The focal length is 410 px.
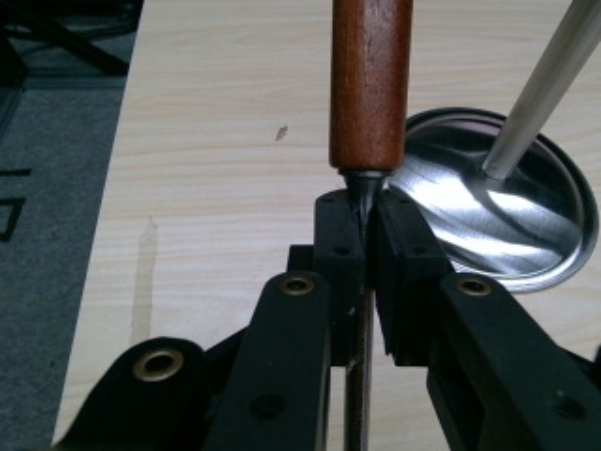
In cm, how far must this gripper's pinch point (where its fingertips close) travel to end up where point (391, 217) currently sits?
1.8

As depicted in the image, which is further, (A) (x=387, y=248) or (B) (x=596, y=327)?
(B) (x=596, y=327)

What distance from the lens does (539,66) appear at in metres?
0.19

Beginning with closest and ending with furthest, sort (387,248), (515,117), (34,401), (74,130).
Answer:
1. (387,248)
2. (515,117)
3. (34,401)
4. (74,130)

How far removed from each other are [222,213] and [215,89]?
0.11 meters

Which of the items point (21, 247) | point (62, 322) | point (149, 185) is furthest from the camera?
point (21, 247)

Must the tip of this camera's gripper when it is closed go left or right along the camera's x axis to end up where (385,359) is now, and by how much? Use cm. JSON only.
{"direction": "right", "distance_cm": 2.4}

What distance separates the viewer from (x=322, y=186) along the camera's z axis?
0.26 metres

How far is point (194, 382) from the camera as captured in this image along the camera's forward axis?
0.189 ft

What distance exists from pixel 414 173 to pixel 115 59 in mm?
1277

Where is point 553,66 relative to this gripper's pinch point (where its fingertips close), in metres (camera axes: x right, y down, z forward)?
(0.098, -0.076, 0.069)

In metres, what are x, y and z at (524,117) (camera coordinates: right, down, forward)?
(0.118, -0.057, 0.205)

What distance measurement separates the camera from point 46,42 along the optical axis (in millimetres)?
1384

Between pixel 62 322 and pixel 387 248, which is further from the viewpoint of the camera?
pixel 62 322

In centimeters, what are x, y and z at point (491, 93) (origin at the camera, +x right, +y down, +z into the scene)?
(15.2, -10.5, 31.2)

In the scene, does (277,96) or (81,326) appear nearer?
(81,326)

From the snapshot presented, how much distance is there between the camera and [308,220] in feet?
0.81

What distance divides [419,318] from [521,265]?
0.585 feet

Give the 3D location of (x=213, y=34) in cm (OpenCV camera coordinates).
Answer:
(-7.2, -15.9, 34.7)

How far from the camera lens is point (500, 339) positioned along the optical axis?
59 millimetres

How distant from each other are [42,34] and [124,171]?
120.8 centimetres

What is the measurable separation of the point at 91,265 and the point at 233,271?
0.08 m

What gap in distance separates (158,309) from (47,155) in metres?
1.11

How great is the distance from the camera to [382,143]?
3.69 inches

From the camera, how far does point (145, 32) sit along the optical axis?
0.35 meters

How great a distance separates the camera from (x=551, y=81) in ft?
0.61

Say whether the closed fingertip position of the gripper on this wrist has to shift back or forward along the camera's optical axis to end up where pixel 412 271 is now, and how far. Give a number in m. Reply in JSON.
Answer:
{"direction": "back", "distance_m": 0.032}
